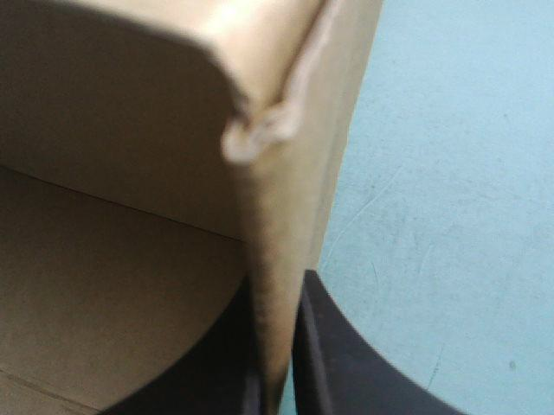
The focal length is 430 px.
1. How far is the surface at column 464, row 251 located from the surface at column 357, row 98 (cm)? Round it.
Roughly 13 centimeters
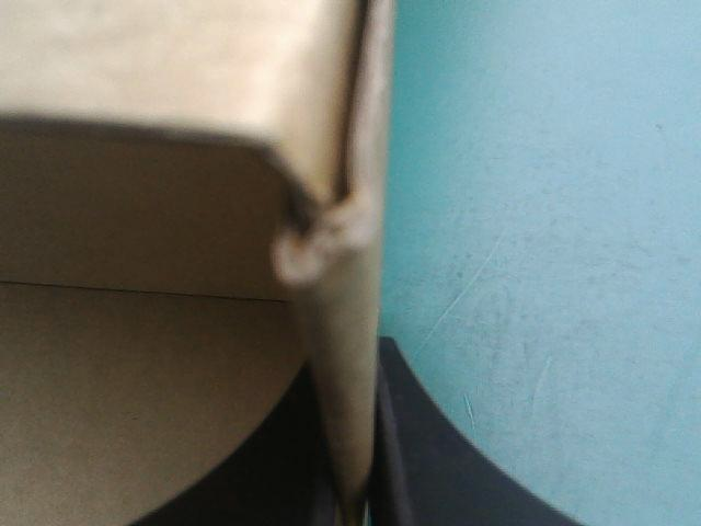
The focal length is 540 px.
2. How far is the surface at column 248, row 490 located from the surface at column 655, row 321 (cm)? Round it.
Roughly 18 centimeters
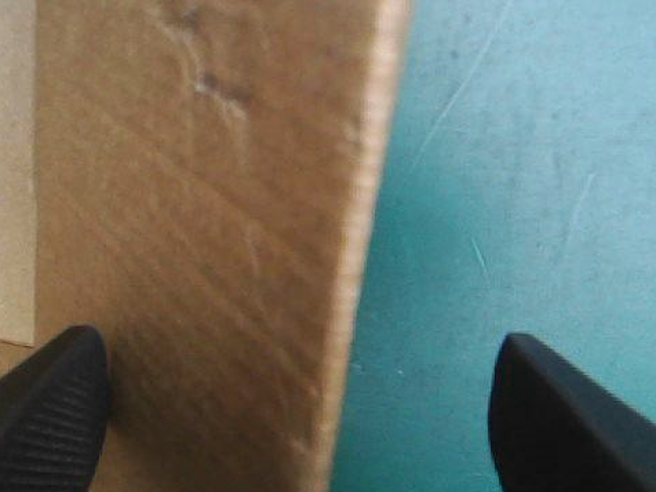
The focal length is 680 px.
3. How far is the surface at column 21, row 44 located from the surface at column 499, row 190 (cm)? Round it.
Roughly 14 centimeters
